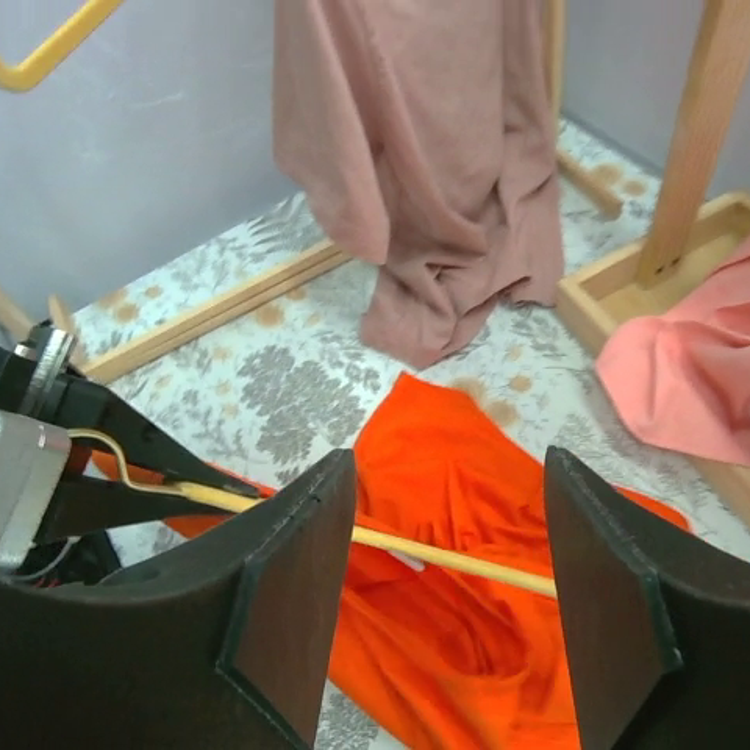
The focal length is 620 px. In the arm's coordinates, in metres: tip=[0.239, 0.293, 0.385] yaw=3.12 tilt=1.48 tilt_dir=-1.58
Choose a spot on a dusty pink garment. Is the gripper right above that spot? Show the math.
Dusty pink garment: pixel (414, 133)
Spot straight below the gripper: (494, 674)
Error right in the picture ≈ -0.046 m
Error up in the picture ≈ 0.371 m
Picture right, in the arm's axes = (cos(yaw), sin(yaw)) = (cos(3.12), sin(3.12)) = (-1.000, 0.022)
Picture up, in the arm's axes = (-sin(yaw), cos(yaw)) = (-0.022, -1.000)
Move = error right × picture right + error up × picture up = -0.046 × (-1.000, 0.022) + 0.371 × (-0.022, -1.000) = (0.038, -0.372) m
Goal = tip + move = (0.239, 0.293) + (0.038, -0.372) = (0.277, -0.079) m
Length of the move = √(0.038² + (-0.372)²) = 0.374 m
Lined up (within 0.02 m)? 0.374 ≥ 0.02, so no
